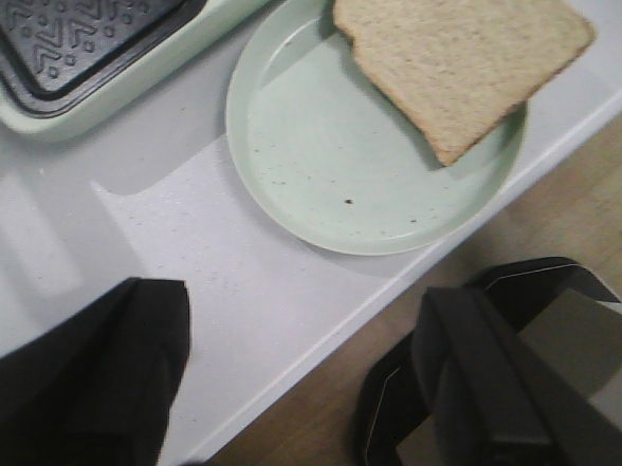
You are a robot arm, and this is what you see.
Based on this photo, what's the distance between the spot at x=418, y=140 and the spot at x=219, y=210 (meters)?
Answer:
about 0.136m
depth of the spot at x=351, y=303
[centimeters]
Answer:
about 32.4cm
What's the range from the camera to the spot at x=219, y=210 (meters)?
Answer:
about 0.338m
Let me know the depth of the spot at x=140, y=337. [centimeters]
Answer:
about 9.2cm
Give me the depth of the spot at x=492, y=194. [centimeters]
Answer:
about 30.9cm
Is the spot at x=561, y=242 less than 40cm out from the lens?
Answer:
no
